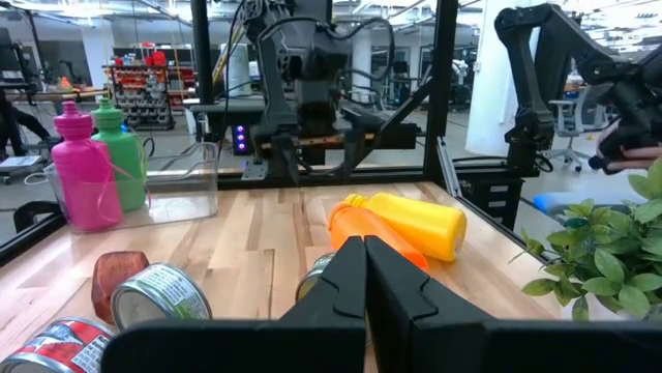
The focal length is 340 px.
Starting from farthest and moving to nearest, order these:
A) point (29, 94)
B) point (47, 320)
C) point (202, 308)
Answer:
point (29, 94), point (47, 320), point (202, 308)

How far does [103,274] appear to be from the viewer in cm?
33.5

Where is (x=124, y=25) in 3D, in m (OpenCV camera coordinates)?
(-2.480, -1.945, 3.925)

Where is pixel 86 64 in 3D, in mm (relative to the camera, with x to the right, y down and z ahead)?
(-2966, -1495, 3967)

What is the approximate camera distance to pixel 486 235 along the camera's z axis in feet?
1.748

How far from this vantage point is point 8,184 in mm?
3152

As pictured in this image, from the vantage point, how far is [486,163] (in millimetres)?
879

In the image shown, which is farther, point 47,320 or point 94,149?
point 94,149

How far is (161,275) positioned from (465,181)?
71.6 centimetres

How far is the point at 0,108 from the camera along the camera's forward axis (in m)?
2.986

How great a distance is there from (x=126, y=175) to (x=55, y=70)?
4.591 m

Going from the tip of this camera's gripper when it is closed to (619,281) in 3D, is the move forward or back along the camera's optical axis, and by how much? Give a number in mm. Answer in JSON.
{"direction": "forward", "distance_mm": 156}

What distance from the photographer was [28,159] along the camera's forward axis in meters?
3.394

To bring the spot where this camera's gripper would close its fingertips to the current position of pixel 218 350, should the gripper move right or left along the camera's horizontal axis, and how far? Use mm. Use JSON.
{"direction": "left", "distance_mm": 22}

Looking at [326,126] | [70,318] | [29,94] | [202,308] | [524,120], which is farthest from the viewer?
[29,94]

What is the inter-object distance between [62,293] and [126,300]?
0.605 ft

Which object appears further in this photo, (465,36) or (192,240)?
(465,36)

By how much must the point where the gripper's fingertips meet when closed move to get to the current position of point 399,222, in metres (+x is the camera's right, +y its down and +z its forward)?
(0.081, 0.026, 0.354)

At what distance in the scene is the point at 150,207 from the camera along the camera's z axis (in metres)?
0.589

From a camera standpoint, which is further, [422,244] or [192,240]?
[192,240]

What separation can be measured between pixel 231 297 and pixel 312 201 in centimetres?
32.2

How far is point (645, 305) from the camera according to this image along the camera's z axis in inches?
9.77

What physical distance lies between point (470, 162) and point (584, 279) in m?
0.613

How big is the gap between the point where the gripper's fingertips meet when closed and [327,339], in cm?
7.5

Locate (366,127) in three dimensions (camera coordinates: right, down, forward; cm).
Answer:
(4.8, -9.1, 49.4)

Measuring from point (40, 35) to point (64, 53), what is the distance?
0.861 feet

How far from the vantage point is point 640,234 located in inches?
10.80
